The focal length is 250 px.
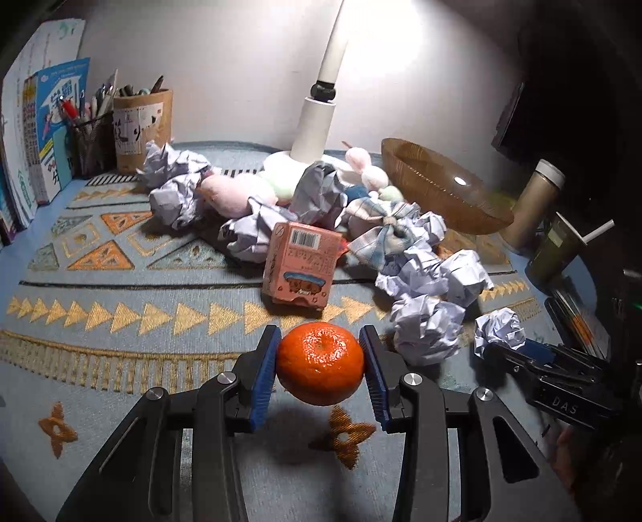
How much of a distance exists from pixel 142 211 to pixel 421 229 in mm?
332

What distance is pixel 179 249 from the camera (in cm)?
19.9

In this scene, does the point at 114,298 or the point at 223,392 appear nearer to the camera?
the point at 223,392

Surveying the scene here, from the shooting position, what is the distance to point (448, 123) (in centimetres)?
41.3

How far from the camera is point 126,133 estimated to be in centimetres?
22.0

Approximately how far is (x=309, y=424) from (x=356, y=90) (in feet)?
1.517

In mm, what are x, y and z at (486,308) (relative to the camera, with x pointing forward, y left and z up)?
(243, -201, -49)

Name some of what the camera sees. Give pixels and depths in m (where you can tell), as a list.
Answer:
- plaid bow (384, 232): 0.216 m
- dark cup (553, 249)
- patterned mat (120, 321): 0.136 m
- pink carton (301, 265): 0.174 m
- orange tangerine (322, 376): 0.088 m

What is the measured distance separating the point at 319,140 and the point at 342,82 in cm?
13.2

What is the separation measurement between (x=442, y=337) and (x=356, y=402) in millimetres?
72

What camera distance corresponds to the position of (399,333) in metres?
0.153

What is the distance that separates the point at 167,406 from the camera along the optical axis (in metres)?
0.061

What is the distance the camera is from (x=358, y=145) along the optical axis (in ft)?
1.404

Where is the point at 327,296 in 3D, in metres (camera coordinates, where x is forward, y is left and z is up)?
(0.181, -0.007, -0.021)

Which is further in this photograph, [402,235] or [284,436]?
[402,235]

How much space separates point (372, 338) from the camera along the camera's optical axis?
102 mm

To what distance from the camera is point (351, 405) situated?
0.143 m

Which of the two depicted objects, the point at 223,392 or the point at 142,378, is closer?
the point at 223,392
